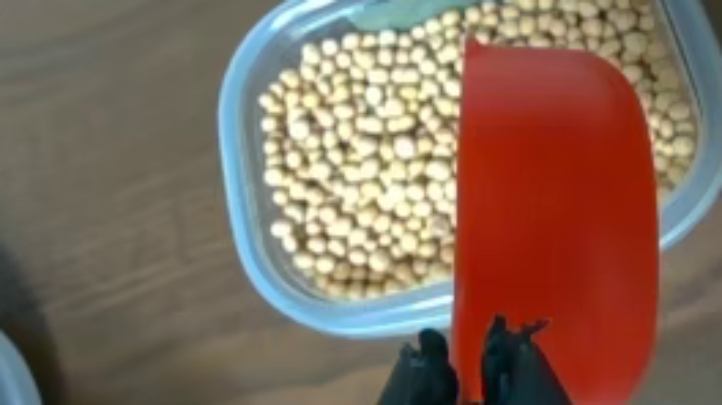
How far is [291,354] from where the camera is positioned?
1.178 ft

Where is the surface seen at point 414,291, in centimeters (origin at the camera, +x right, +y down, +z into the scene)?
(1.7, 2.7, 27.6)

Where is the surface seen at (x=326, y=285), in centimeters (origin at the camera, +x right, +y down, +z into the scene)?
(-1.0, 2.6, 29.2)

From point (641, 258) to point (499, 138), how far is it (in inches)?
0.96

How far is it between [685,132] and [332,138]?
4.56 inches

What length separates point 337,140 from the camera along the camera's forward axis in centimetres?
30.4

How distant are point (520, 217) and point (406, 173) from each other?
180 mm

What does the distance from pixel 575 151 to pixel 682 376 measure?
0.210 meters

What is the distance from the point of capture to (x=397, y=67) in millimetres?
307

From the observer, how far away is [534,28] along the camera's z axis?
11.61 inches

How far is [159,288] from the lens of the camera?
39.0cm

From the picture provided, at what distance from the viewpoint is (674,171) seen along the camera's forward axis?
261 millimetres

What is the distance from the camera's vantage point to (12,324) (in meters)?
0.418

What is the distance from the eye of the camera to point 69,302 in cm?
40.7

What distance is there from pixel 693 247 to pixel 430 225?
0.095 metres

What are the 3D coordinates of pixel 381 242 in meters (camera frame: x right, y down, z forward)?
(0.008, 0.012, 0.293)

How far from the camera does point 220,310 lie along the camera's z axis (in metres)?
0.376
